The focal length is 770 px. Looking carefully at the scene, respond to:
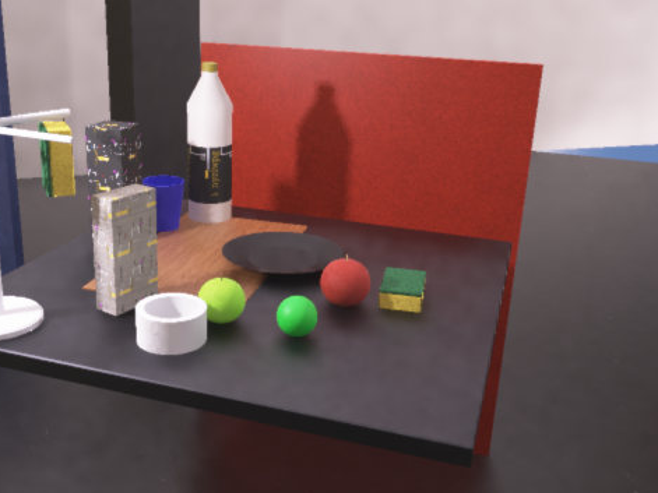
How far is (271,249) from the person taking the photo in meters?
1.395

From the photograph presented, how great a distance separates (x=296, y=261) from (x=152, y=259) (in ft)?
0.942

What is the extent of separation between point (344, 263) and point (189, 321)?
27.4 cm

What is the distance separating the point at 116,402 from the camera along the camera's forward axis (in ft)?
6.953

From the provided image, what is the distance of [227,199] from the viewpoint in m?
1.541

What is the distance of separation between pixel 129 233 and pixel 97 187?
30.1 cm

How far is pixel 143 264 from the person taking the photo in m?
1.128

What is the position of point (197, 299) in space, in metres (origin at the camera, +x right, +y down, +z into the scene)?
(-0.183, 0.074, 1.063)

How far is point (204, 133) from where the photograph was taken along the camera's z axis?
1.475 meters

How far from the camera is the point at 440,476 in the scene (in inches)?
74.48

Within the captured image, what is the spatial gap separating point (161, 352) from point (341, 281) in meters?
0.293

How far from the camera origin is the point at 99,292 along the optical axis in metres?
1.108

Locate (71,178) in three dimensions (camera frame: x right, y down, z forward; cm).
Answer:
(-35.1, -9.3, 103.0)

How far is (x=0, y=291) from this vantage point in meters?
1.048

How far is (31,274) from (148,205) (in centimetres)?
28.2

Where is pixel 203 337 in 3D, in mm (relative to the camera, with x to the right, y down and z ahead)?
(-171, 124, 1036)

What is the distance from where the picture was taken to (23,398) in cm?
211.1

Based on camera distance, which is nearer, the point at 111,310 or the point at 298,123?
the point at 111,310

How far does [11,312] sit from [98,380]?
0.206m
